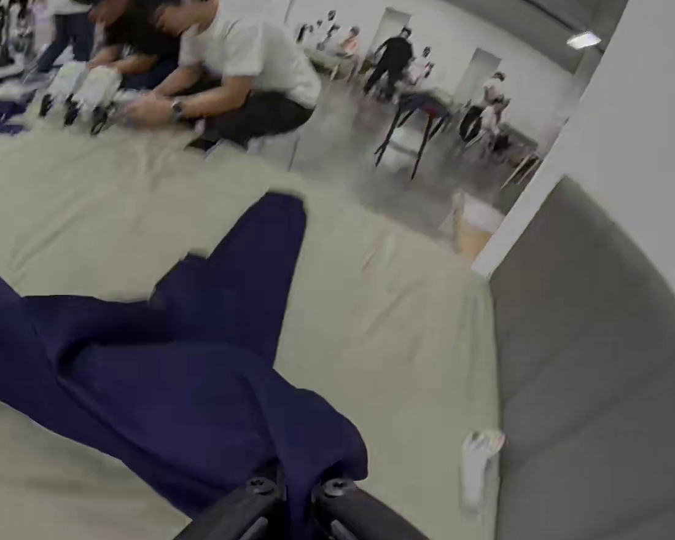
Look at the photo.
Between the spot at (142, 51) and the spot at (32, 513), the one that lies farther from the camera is the spot at (142, 51).
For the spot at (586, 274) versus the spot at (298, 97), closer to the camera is the spot at (586, 274).
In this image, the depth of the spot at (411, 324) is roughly 65 cm.
